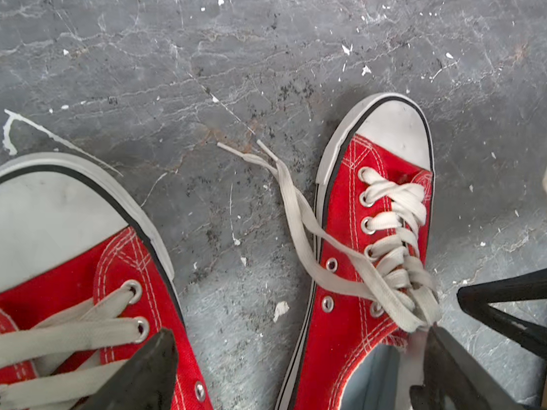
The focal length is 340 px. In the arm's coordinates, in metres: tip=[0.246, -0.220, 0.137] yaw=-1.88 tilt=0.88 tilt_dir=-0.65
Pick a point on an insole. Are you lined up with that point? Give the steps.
Insole: pixel (368, 398)
Going straight down, the gripper lands at: (223, 320)
Error right in the picture ≈ 0.072 m
Error up in the picture ≈ -0.035 m
Picture right, in the arm's axes = (cos(yaw), sin(yaw)) = (cos(-1.88), sin(-1.88)) = (-0.304, -0.953)
Picture up, in the arm's axes = (-sin(yaw), cos(yaw)) = (0.953, -0.304)
Move = error right · picture right + error up · picture up = 0.072 · (-0.304, -0.953) + (-0.035) · (0.953, -0.304) = (-0.055, -0.058) m
Target = tip + move = (0.246, -0.220) + (-0.055, -0.058) = (0.191, -0.278) m
Distance to move = √((-0.055)² + (-0.058)²) = 0.080 m
Lined up (within 0.02 m)? 0.080 ≥ 0.02, so no
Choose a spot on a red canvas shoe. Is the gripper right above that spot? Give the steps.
Red canvas shoe: pixel (59, 296)
Going straight down, the gripper lands at: (223, 320)
Error right in the picture ≈ -0.078 m
Error up in the picture ≈ 0.013 m
Picture right, in the arm's axes = (cos(yaw), sin(yaw)) = (cos(-1.88), sin(-1.88)) = (-0.304, -0.953)
Picture up, in the arm's axes = (-sin(yaw), cos(yaw)) = (0.953, -0.304)
Move = error right · picture right + error up · picture up = -0.078 · (-0.304, -0.953) + 0.013 · (0.953, -0.304) = (0.036, 0.070) m
Target = tip + move = (0.246, -0.220) + (0.036, 0.070) = (0.282, -0.150) m
Distance to move = √(0.036² + 0.070²) = 0.079 m
Lined up (within 0.02 m)? 0.079 ≥ 0.02, so no
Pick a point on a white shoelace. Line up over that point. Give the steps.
White shoelace: pixel (412, 307)
Going straight down, the gripper lands at: (223, 320)
Error right in the picture ≈ 0.081 m
Error up in the picture ≈ 0.008 m
Picture right, in the arm's axes = (cos(yaw), sin(yaw)) = (cos(-1.88), sin(-1.88)) = (-0.304, -0.953)
Picture up, in the arm's axes = (-sin(yaw), cos(yaw)) = (0.953, -0.304)
Move = error right · picture right + error up · picture up = 0.081 · (-0.304, -0.953) + 0.008 · (0.953, -0.304) = (-0.017, -0.080) m
Target = tip + move = (0.246, -0.220) + (-0.017, -0.080) = (0.229, -0.300) m
Distance to move = √((-0.017)² + (-0.080)²) = 0.082 m
Already lined up (within 0.02 m)? 0.082 ≥ 0.02, so no
